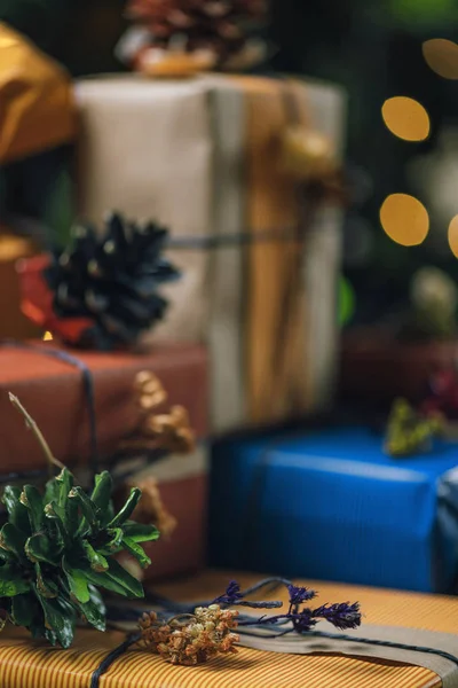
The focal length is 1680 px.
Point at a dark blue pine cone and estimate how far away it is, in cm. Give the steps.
Position in the image: (112, 281)
Edge pixels: (83, 346), (137, 224)
Apparent size = √((137 − 83)² + (346 − 224)²) = 133 px
Actual size ≈ 5.8 cm
Distance from the camera = focal length × actual size / apparent size = 1680 × 5.8 / 133 = 73.3 cm
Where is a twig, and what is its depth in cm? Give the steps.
Position in the image: (37, 434)
Edge pixels: (10, 392), (61, 469)
Apparent size = √((61 − 10)² + (469 − 392)²) = 92 px
Actual size ≈ 3.5 cm
Distance from the camera = focal length × actual size / apparent size = 1680 × 3.5 / 92 = 63.9 cm
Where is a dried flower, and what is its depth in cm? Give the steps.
Position in the image: (191, 635)
Edge pixels: (141, 639), (235, 633)
Apparent size = √((235 − 141)² + (639 − 633)²) = 94 px
Actual size ≈ 3.4 cm
Distance from the camera = focal length × actual size / apparent size = 1680 × 3.4 / 94 = 60.8 cm
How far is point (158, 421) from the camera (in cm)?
68.8
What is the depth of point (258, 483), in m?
0.748
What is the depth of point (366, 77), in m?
1.012
